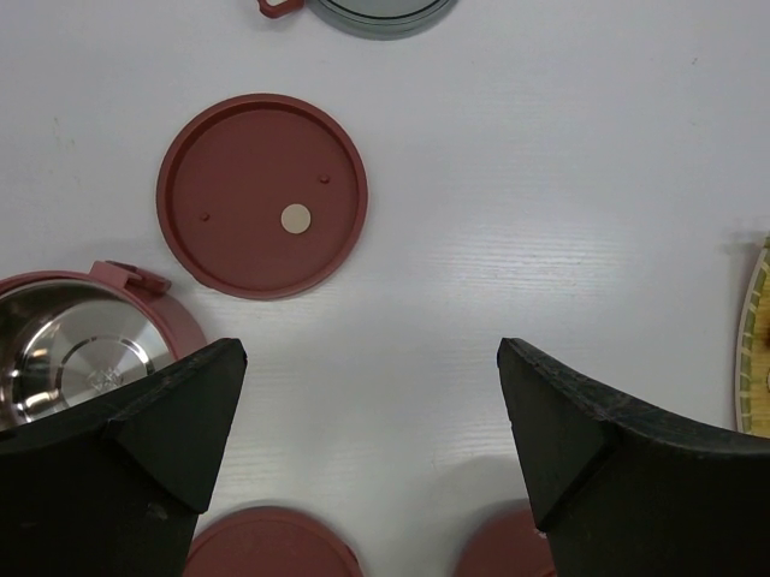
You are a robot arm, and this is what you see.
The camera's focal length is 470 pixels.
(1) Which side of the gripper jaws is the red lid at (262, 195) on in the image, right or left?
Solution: left
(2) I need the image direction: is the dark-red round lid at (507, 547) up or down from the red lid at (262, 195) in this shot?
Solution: down
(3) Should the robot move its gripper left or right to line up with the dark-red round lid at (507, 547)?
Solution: right
